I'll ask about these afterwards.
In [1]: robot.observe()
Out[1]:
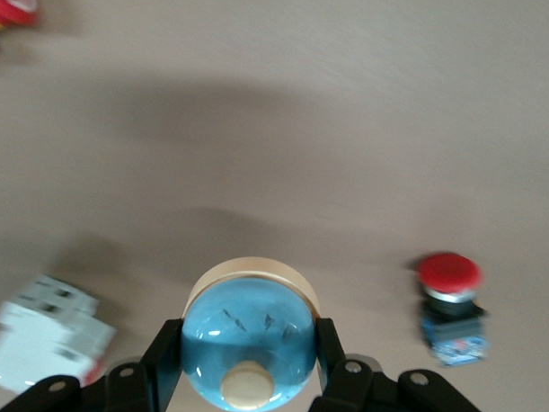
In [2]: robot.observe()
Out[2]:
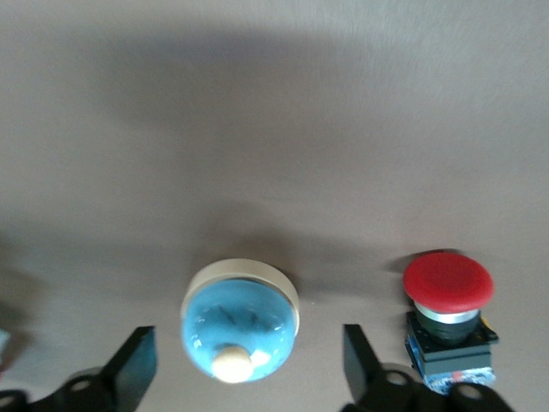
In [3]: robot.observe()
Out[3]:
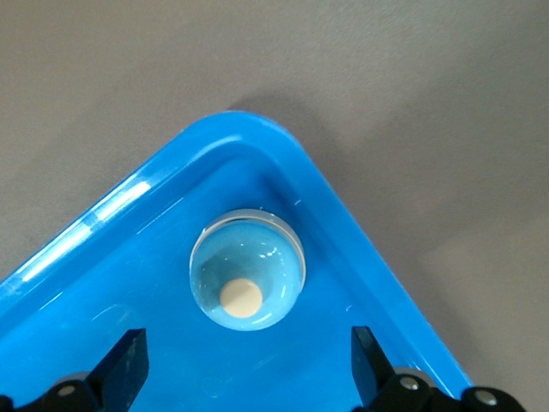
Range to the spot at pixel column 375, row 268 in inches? 6.7 inches
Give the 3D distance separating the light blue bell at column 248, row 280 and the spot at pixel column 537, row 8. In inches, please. 7.5 inches
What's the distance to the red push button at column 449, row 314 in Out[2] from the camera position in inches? 6.1 inches
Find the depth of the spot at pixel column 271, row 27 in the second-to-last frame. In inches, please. 5.4 inches
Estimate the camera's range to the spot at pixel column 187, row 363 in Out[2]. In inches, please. 8.5 inches
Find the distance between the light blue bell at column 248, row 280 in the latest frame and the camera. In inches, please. 6.3 inches
